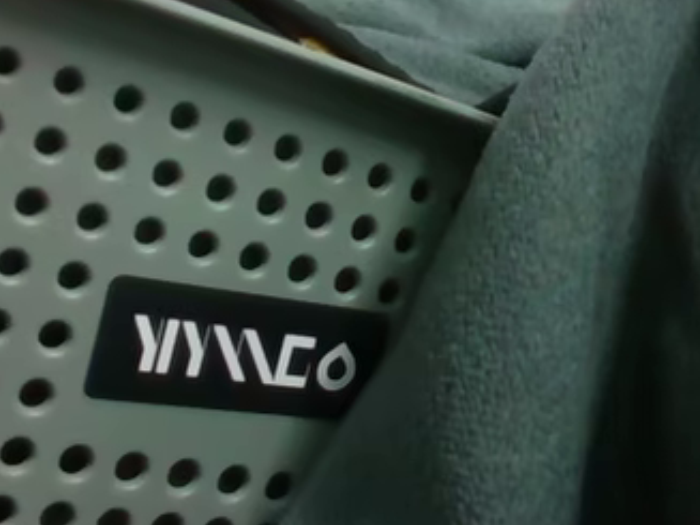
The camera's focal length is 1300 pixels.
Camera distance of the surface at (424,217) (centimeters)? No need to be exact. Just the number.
25
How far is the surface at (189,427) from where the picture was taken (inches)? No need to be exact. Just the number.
9
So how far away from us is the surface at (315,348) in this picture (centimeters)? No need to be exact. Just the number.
24
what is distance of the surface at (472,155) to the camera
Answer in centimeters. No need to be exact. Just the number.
25
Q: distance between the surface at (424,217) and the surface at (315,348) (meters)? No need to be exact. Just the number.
0.03
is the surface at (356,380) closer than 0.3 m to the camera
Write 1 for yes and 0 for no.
1
